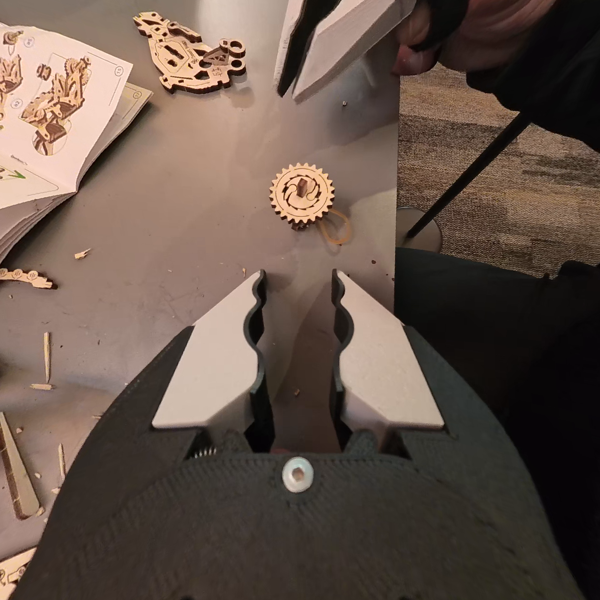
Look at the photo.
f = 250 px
Now find how far the surface at x=521, y=333 is from the thin black pole at x=472, y=173. No need to be exact.
58 cm
Looking at this photo, is the surface at x=167, y=256 or the thin black pole at x=472, y=173 farther from where the picture was taken?
the thin black pole at x=472, y=173
Give me the depth of the surface at x=357, y=581. No need to be exact.
4 cm
Given the surface at x=418, y=108 and the surface at x=139, y=309, return the one farther from the camera.
the surface at x=418, y=108
